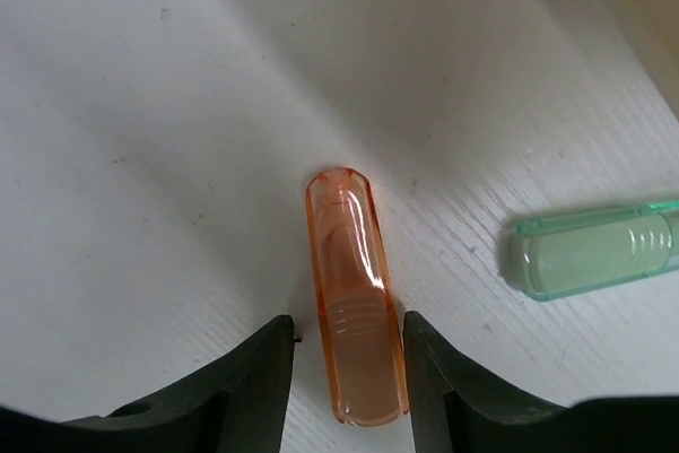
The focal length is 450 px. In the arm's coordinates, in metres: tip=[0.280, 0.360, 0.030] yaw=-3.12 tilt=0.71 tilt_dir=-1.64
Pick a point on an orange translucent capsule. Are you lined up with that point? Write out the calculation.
Orange translucent capsule: pixel (355, 312)
Spot straight below the gripper: (348, 321)
Offset right in the image ~ 0.002 m
Offset up in the image ~ 0.005 m
Image right, in the arm's axes = (cos(yaw), sin(yaw)) = (cos(-3.12), sin(-3.12)) = (-1.000, -0.022)
Image up, in the arm's axes = (-sin(yaw), cos(yaw)) = (0.022, -1.000)
Move = offset right * image right + offset up * image up = 0.002 * (-1.000, -0.022) + 0.005 * (0.022, -1.000) = (-0.002, -0.005) m
New position = tip + move = (0.280, 0.360) + (-0.002, -0.005) = (0.278, 0.355) m
Distance to move = sqrt((-0.002)**2 + (-0.005)**2) = 0.005 m
Lined up (within 0.02 m)? 0.005 < 0.02, so yes
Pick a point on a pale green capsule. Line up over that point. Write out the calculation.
Pale green capsule: pixel (610, 247)
Spot straight below the gripper: (348, 321)
Offset right in the image ~ 0.084 m
Offset up in the image ~ 0.024 m
Image right, in the arm's axes = (cos(yaw), sin(yaw)) = (cos(-3.12), sin(-3.12)) = (-1.000, -0.022)
Image up, in the arm's axes = (-sin(yaw), cos(yaw)) = (0.022, -1.000)
Move = offset right * image right + offset up * image up = 0.084 * (-1.000, -0.022) + 0.024 * (0.022, -1.000) = (-0.083, -0.026) m
New position = tip + move = (0.280, 0.360) + (-0.083, -0.026) = (0.197, 0.334) m
Distance to move = sqrt((-0.083)**2 + (-0.026)**2) = 0.087 m
Lined up before the move (within 0.02 m)? 0.087 >= 0.02, so no
